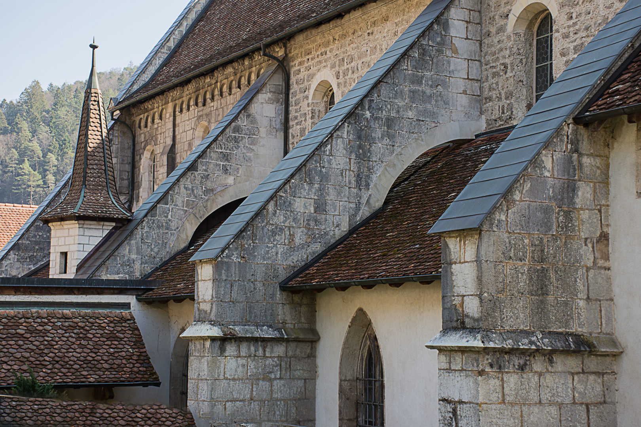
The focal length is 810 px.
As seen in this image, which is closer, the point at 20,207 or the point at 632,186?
the point at 632,186

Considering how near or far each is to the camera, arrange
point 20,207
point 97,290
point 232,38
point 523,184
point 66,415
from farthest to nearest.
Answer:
point 20,207 → point 232,38 → point 97,290 → point 66,415 → point 523,184

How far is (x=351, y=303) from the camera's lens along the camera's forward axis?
40.1 ft

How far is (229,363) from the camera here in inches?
468

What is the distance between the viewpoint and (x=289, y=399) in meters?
12.5

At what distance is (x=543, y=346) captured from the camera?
8.13 m

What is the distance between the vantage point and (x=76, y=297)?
15164 millimetres

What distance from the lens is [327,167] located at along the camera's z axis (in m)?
12.7

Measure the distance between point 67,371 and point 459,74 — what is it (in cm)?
813

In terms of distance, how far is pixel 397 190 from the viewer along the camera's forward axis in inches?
525

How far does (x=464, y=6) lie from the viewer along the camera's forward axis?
13797mm

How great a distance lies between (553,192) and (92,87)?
13.6m

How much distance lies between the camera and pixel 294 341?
1253 cm

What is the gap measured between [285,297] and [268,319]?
45 cm

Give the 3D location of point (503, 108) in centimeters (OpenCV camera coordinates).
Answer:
(304, -175, 1348)

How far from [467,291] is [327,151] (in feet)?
16.3

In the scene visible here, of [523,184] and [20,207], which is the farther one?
[20,207]

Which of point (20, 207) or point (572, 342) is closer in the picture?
point (572, 342)

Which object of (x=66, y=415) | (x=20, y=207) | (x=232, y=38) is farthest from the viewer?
(x=20, y=207)

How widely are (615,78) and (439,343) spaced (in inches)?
137

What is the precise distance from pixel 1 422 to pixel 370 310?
205 inches

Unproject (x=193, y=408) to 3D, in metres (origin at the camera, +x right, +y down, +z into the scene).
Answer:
(-1.88, 2.88, 12.03)

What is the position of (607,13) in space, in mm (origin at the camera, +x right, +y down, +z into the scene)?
(4122, -2874, 11664)
